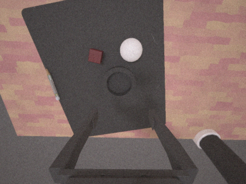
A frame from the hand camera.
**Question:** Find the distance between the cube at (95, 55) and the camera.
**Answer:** approximately 0.301 m

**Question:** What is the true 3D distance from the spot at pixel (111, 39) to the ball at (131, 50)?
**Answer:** approximately 0.081 m

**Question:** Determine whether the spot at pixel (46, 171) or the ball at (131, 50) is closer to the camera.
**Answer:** the ball at (131, 50)

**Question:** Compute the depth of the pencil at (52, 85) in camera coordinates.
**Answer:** approximately 0.353 m

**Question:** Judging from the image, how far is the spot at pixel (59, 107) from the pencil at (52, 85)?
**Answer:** approximately 0.089 m

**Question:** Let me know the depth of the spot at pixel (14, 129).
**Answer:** approximately 1.270 m

